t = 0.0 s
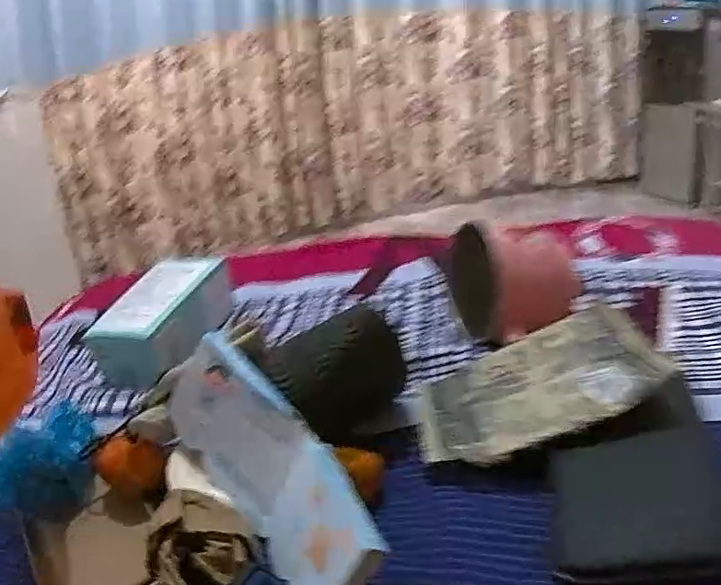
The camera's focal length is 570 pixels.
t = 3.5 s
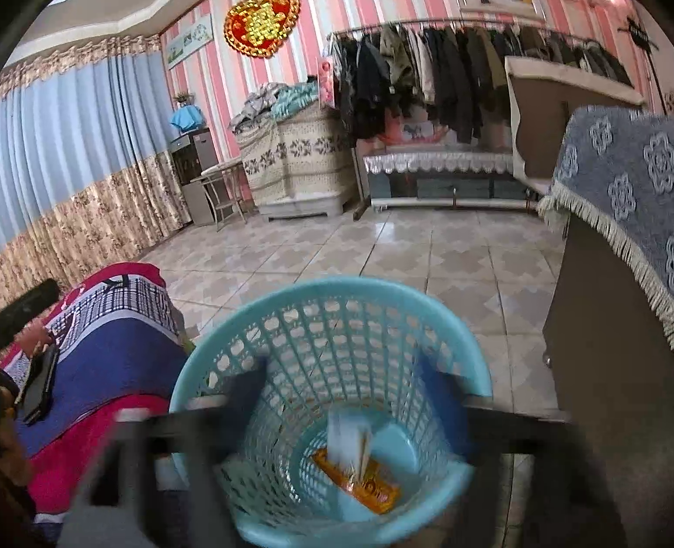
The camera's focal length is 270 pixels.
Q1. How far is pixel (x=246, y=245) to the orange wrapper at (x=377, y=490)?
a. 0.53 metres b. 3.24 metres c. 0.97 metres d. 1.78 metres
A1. d

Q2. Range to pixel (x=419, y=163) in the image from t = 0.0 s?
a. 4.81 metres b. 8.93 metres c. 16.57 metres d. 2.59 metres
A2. d

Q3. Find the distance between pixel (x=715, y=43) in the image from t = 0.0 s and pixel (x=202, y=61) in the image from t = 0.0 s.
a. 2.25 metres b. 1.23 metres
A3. a

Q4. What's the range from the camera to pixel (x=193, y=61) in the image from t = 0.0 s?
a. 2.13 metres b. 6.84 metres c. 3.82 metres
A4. a

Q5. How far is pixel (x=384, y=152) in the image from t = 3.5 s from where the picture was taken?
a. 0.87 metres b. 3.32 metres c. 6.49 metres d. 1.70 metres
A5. d

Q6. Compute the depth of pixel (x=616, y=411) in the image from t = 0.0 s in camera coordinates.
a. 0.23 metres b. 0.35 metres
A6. a

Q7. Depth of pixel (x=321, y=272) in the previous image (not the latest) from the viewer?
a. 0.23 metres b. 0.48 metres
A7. b

